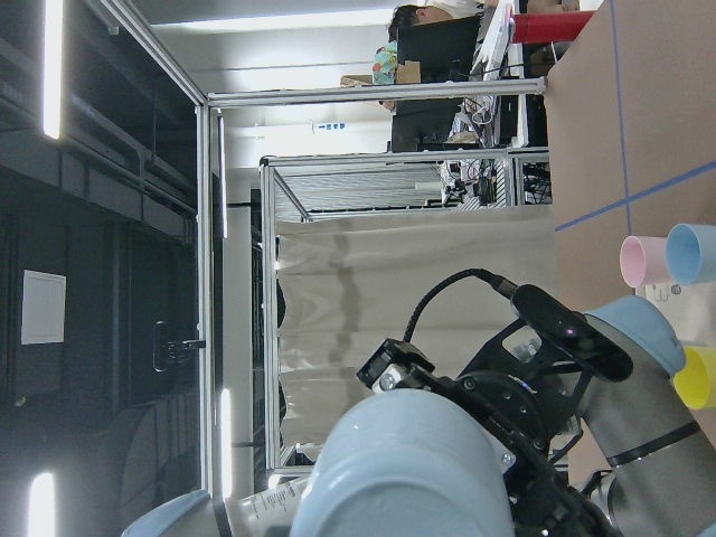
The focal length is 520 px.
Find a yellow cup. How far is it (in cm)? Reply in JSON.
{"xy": [695, 383], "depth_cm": 63.3}
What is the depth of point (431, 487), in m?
0.20
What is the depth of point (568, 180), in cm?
123.6
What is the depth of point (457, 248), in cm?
192.4
